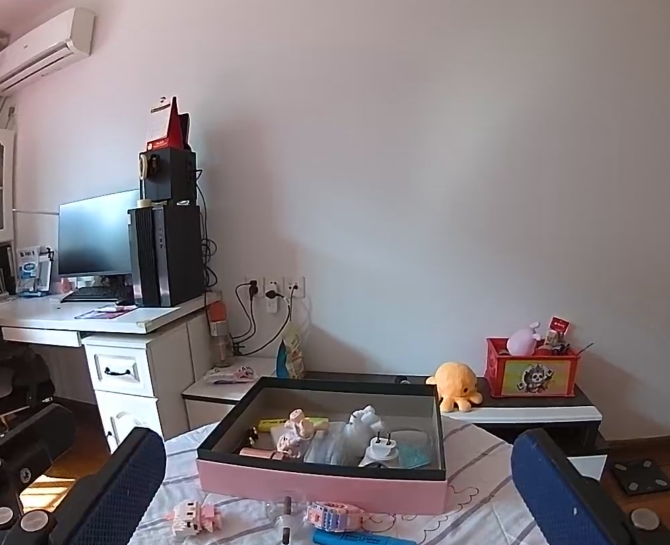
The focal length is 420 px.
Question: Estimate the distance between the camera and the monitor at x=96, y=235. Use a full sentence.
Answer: Along the camera's viewing axis, the monitor at x=96, y=235 is 1.63 metres out.

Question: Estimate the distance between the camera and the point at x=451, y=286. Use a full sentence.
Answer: Along the camera's viewing axis, the point at x=451, y=286 is 1.55 metres out.

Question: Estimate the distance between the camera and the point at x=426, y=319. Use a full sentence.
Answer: Along the camera's viewing axis, the point at x=426, y=319 is 1.58 metres out.

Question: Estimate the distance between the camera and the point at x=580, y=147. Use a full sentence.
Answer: Along the camera's viewing axis, the point at x=580, y=147 is 1.40 metres out.

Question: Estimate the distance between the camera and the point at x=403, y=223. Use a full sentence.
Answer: Along the camera's viewing axis, the point at x=403, y=223 is 1.56 metres out.

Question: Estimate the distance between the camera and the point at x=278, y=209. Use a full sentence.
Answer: Along the camera's viewing axis, the point at x=278, y=209 is 1.64 metres out.

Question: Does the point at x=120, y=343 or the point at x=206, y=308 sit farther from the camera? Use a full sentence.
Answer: Of the point at x=120, y=343 and the point at x=206, y=308, the more remote from the camera is the point at x=206, y=308.

